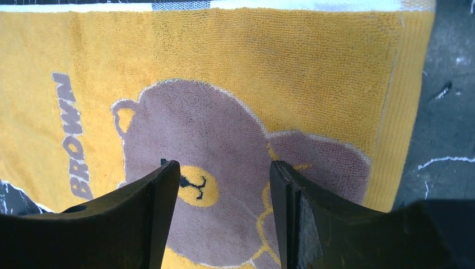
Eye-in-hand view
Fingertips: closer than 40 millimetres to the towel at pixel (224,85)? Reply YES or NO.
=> NO.
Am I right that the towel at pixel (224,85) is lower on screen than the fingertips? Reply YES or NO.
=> NO.
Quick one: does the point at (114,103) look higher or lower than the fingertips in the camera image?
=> Higher.
